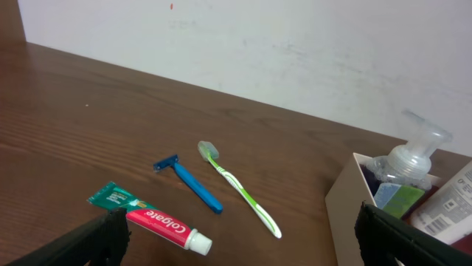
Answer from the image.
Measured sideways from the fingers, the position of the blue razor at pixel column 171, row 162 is 9.6 centimeters left.
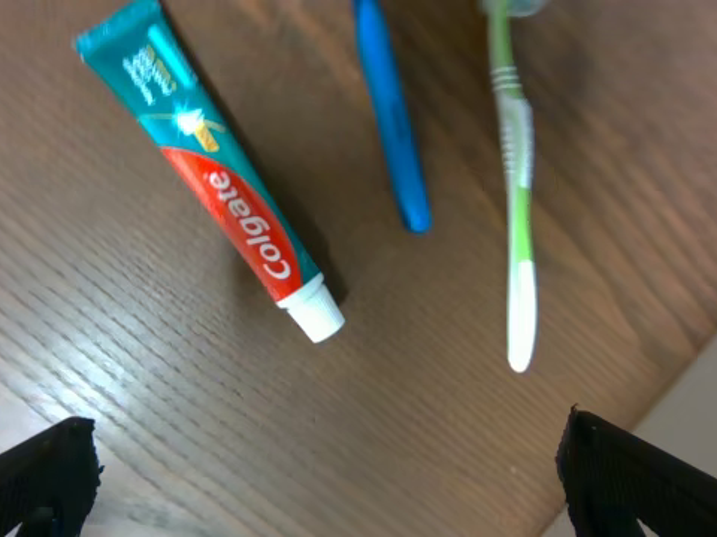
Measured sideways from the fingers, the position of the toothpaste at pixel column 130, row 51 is 6.9 centimeters left.
